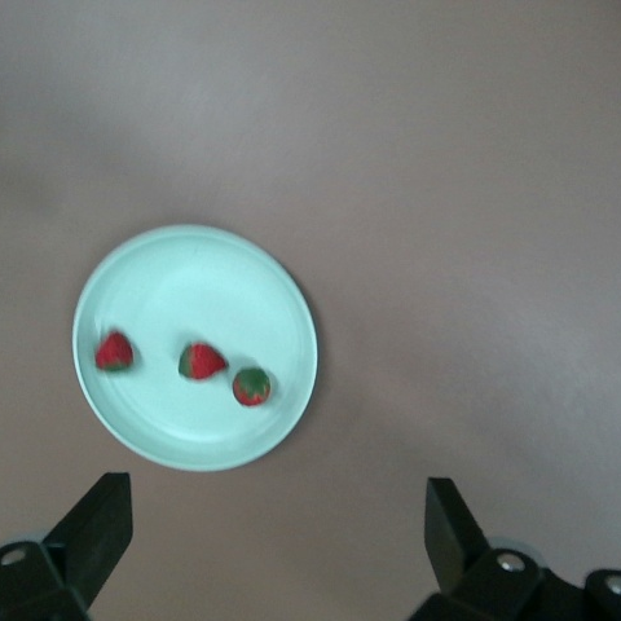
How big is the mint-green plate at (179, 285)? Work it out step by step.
Real size ≈ 20.1 cm
Edge pixels: (194, 225), (194, 470)
Apparent size = 470 - 225 = 245 px
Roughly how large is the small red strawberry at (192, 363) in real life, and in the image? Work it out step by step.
Real size ≈ 3.4 cm
Edge pixels: (178, 371), (216, 352)
Apparent size = √((216 - 178)² + (371 - 352)²) = 42 px
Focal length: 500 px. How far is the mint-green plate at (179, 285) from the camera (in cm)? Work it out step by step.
Depth = focal length · real size / apparent size = 500 · 20.1 / 245 = 41.0 cm
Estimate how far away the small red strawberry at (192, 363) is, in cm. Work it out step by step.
Depth = focal length · real size / apparent size = 500 · 3.4 / 42 = 40.5 cm
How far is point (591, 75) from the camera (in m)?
0.371
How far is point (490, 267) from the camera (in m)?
0.401
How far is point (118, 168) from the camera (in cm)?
40.4
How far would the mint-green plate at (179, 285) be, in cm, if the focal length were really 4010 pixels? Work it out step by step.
Depth = focal length · real size / apparent size = 4010 · 20.1 / 245 = 329.0 cm
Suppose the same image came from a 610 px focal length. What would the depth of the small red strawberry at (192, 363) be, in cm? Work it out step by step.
Depth = focal length · real size / apparent size = 610 · 3.4 / 42 = 49.4 cm
